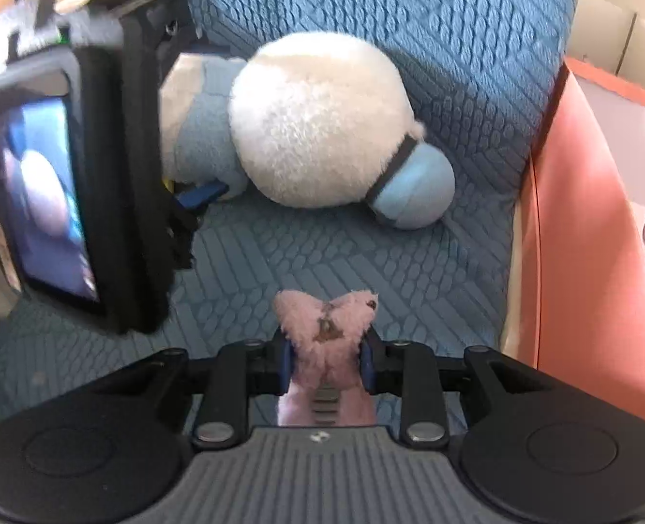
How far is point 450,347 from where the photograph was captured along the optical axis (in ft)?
0.644

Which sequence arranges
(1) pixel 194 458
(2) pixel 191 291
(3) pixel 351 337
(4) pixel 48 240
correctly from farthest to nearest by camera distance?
(2) pixel 191 291, (3) pixel 351 337, (4) pixel 48 240, (1) pixel 194 458

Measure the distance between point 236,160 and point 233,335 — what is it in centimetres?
10.7

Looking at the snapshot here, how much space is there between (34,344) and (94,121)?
25.2 centimetres

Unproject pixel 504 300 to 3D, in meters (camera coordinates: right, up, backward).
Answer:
(0.116, -0.024, -0.207)

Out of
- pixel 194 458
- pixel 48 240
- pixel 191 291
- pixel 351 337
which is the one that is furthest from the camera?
pixel 191 291

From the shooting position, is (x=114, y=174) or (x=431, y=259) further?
(x=431, y=259)

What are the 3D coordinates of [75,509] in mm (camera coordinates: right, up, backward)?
(-38, -38, -35)

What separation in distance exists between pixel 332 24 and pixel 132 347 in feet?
0.923

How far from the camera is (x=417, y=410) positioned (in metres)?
0.067

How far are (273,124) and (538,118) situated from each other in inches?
6.99

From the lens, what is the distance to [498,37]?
0.182 meters

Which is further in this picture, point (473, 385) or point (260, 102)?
point (260, 102)

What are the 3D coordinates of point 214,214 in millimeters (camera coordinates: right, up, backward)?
(-82, 36, -264)

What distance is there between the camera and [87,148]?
64 mm

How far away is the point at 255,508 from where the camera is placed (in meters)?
0.043

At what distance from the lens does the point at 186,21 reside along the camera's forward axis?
13.9 centimetres

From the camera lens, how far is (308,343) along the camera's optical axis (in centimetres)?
11.2

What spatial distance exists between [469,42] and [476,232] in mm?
136

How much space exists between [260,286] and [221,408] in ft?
0.543

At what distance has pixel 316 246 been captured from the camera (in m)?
0.246

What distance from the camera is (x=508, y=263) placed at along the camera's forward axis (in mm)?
223

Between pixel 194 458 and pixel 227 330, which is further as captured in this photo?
pixel 227 330
